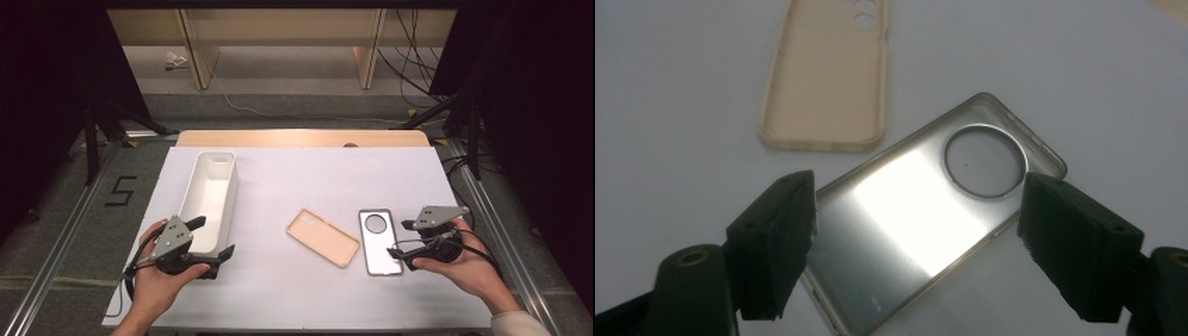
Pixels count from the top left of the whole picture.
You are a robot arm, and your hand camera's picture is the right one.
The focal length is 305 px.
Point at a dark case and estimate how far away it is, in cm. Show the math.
Position in the image: (917, 210)
Edges: (808, 293), (1020, 121)
Size in the image = sqrt((1020 - 808)^2 + (293 - 121)^2) = 273 px
Real size: about 17.7 cm
Depth = focal length * real size / size in the image = 305 * 17.7 / 273 = 19.8 cm
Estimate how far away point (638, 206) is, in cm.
17.4
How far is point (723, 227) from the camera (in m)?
0.171
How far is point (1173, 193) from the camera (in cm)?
19.7
